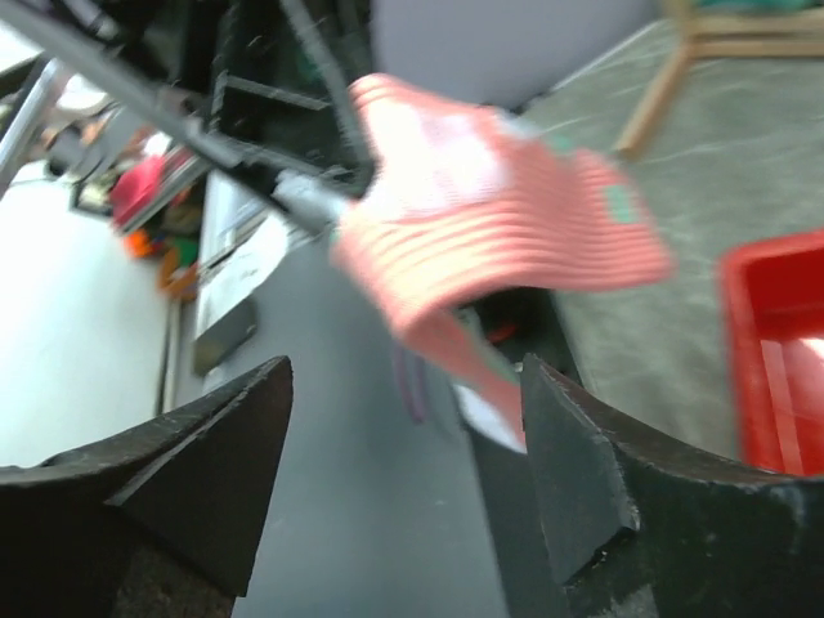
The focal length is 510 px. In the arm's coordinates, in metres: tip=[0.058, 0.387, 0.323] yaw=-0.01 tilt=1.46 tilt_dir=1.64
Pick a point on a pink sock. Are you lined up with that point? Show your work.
Pink sock: pixel (473, 211)
Going straight down, the gripper lands at: (663, 517)
Gap right in the image ~ 0.028 m, ignoring height (the point only appears left of the landing spot because of the viewpoint)
Gap up in the image ~ 0.046 m
Image right, in the arm's axes = (cos(yaw), sin(yaw)) = (cos(-0.01), sin(-0.01)) = (1.000, -0.010)
Image up, in the arm's axes = (-sin(yaw), cos(yaw)) = (0.010, 1.000)
Move = gap right * image right + gap up * image up = 0.028 * (1.000, -0.010) + 0.046 * (0.010, 1.000) = (0.028, 0.046) m
New position = tip + move = (0.058, 0.387) + (0.028, 0.046) = (0.086, 0.433) m
Distance to move = sqrt(0.028**2 + 0.046**2) = 0.054 m
Lined up (within 0.02 m)? 0.054 >= 0.02, so no
